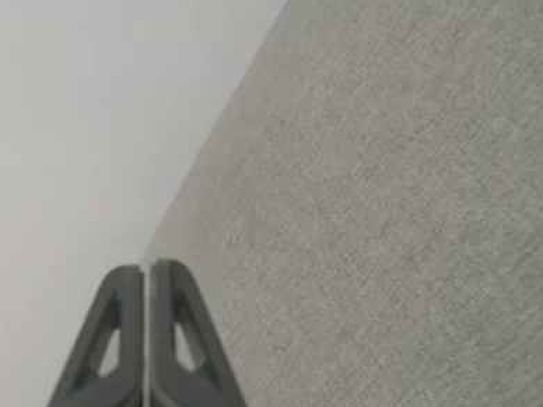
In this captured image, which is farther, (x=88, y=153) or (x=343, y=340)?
(x=88, y=153)

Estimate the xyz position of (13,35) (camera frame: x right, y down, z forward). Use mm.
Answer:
(-217, -143, 554)

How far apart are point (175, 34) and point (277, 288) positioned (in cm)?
36.7

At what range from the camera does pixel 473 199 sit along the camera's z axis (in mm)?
213

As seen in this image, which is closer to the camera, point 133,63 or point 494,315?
point 494,315

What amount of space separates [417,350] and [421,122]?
7.6 cm

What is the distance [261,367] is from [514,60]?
0.14 meters

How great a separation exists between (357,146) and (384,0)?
0.07 m

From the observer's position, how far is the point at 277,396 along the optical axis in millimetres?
261

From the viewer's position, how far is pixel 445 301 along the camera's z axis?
209 millimetres

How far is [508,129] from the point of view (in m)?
0.21

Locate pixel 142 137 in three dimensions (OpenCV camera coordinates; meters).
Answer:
(-0.119, -0.061, 0.639)

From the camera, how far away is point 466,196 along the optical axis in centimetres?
21.6

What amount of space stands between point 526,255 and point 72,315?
0.61 meters

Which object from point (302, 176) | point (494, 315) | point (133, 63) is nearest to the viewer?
point (494, 315)

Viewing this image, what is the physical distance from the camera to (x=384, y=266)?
23.5 cm

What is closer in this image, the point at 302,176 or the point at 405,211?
the point at 405,211

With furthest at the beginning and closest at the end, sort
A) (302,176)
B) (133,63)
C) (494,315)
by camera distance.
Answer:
(133,63) > (302,176) > (494,315)

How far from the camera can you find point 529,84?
0.21 meters

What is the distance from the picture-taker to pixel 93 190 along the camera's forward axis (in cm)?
65.6

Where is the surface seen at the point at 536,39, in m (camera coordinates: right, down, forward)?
(0.076, -0.047, 0.214)

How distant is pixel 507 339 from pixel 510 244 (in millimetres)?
25

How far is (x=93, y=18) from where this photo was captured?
22.30 inches
